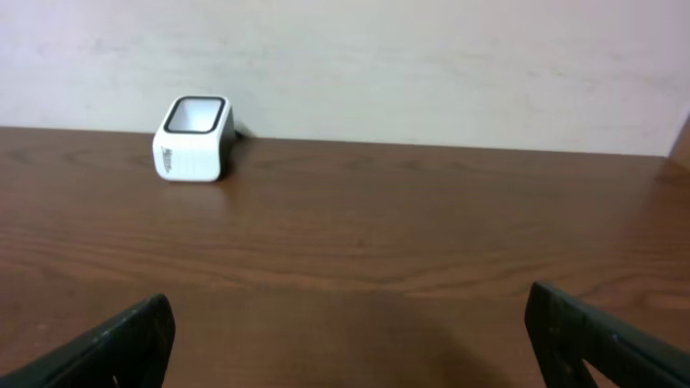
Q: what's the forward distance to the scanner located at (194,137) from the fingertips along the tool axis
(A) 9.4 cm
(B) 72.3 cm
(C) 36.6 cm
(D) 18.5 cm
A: (C)
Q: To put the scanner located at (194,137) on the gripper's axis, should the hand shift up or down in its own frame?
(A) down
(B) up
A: (A)
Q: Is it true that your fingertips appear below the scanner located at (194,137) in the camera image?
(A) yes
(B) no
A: (A)
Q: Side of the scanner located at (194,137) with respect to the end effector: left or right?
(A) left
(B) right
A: (A)
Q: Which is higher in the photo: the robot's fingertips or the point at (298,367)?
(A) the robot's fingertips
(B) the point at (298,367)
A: (A)
